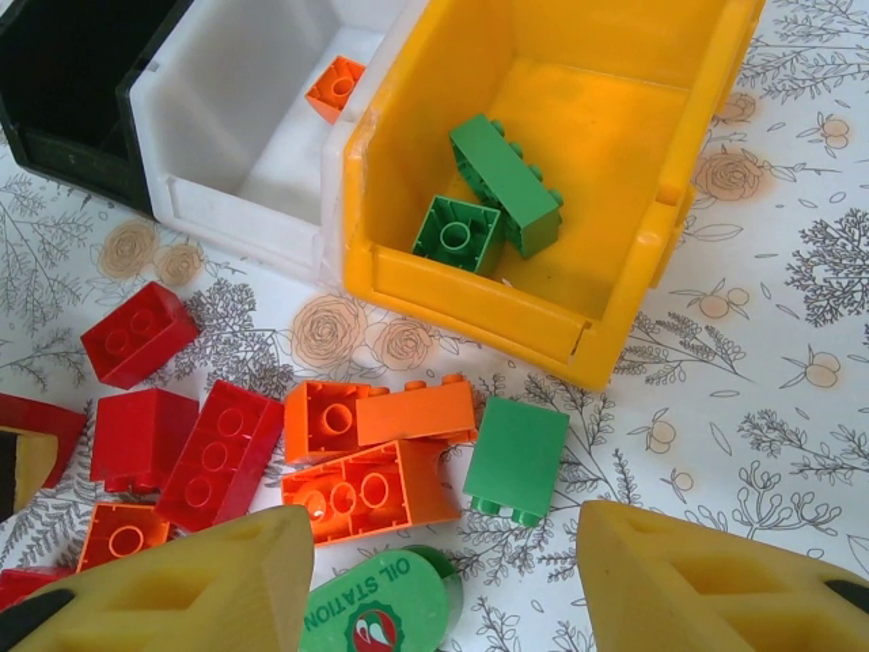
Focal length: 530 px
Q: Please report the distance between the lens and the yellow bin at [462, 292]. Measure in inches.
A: 8.4 in
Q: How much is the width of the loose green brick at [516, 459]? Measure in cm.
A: 3.1 cm
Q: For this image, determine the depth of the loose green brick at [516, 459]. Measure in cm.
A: 19.6 cm
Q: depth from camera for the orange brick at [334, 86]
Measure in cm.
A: 28.9 cm
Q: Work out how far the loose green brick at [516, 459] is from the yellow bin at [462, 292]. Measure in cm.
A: 6.8 cm
